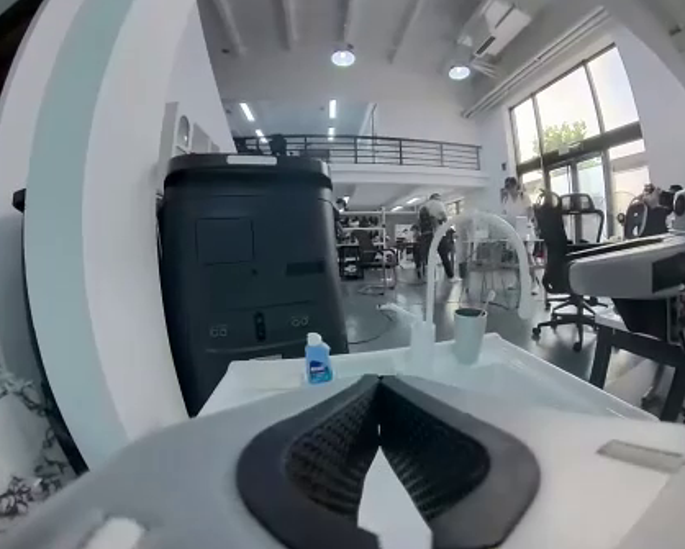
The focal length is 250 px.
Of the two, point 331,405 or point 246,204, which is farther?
point 246,204

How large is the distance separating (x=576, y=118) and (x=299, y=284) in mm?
6032

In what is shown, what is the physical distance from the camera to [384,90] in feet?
16.514

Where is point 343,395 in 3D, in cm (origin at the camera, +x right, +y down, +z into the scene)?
(0.0, 4.6, 9.0)

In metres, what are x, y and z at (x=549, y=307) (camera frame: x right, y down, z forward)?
(2.206, 0.390, 2.125)

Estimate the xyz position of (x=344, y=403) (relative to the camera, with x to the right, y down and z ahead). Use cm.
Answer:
(0.0, 4.7, 8.5)

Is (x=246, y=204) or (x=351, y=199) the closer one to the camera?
(x=246, y=204)

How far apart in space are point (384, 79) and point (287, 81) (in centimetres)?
230.0

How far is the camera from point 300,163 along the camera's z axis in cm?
65.1

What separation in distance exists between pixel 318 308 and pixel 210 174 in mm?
495

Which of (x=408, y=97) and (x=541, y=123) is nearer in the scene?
(x=541, y=123)

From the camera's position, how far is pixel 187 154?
54.9cm

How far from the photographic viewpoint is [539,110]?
3.853 meters

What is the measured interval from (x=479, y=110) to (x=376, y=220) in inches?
163.44

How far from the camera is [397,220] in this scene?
18.894ft

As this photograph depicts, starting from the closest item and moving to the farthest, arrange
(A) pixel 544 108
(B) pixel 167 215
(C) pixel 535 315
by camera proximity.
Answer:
(B) pixel 167 215, (C) pixel 535 315, (A) pixel 544 108

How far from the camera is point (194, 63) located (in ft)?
5.888

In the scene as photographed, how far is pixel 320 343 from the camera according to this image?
504mm

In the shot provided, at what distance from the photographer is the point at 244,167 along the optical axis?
0.605m

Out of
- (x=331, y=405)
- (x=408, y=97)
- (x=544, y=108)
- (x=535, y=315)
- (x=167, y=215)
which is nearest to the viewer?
(x=331, y=405)

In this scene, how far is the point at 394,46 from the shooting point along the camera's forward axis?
14.219 ft

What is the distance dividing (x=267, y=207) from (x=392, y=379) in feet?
2.209

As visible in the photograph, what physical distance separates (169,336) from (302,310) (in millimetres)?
398
